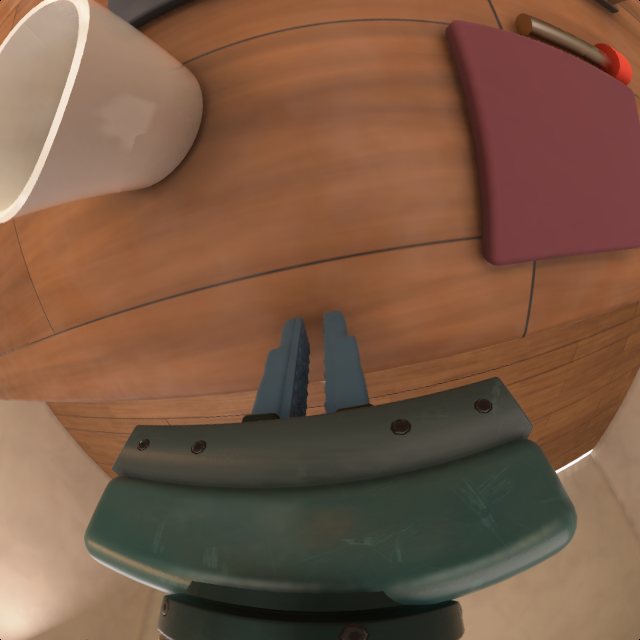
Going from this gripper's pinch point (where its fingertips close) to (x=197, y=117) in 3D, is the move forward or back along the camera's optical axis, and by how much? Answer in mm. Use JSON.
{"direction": "back", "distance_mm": 51}

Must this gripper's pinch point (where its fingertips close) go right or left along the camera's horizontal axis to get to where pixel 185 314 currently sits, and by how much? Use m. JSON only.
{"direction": "left", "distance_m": 0.086}

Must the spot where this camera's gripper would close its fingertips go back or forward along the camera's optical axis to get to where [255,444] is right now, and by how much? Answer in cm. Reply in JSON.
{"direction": "back", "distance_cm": 9.3}

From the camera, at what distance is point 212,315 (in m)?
0.164

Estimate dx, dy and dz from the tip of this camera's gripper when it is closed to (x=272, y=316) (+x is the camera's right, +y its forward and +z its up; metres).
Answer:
(-0.027, 0.012, 0.008)

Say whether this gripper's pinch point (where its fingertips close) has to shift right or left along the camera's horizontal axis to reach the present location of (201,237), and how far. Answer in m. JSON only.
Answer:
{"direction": "left", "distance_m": 0.066}

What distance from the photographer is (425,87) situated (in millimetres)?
101

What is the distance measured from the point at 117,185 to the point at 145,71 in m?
0.053

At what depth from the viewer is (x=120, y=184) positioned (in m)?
0.088

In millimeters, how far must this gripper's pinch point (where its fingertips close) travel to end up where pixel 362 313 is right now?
31

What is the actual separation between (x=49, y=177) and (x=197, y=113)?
87mm

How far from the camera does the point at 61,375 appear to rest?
197 millimetres

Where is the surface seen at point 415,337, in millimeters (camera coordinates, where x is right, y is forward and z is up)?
(63, 171, -12)

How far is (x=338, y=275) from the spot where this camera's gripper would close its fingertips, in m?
0.033

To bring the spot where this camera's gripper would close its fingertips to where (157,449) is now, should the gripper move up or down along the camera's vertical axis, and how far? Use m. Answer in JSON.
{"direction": "down", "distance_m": 0.030}

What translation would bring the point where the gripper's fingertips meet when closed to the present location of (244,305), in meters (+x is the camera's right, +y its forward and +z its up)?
(-0.044, 0.008, 0.015)

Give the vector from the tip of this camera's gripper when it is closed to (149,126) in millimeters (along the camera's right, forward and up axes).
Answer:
(-64, -81, 80)

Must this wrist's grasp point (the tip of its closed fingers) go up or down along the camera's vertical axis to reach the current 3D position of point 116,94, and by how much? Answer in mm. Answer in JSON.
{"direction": "up", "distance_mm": 75}

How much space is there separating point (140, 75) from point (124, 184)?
54 millimetres

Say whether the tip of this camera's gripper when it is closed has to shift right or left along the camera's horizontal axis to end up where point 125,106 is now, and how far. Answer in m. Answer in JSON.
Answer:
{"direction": "left", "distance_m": 0.061}
